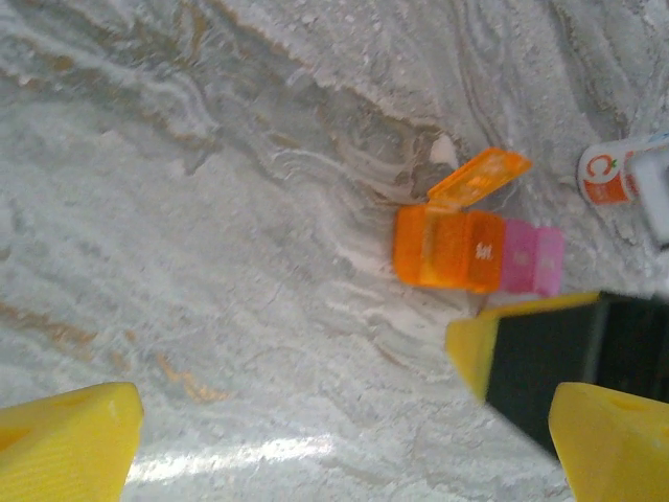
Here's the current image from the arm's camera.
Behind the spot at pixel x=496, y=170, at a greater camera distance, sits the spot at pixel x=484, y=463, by 7.8 cm.
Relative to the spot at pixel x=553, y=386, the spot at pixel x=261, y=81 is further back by 2.5 cm.
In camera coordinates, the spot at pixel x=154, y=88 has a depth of 14.8 cm.
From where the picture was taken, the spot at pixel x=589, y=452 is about 8.4 cm away.
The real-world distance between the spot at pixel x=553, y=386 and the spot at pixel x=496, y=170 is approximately 8.6 cm.
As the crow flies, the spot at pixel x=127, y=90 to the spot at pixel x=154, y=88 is 0.9 cm.
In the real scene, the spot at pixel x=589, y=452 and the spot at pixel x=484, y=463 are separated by 19.0 cm, point to point.
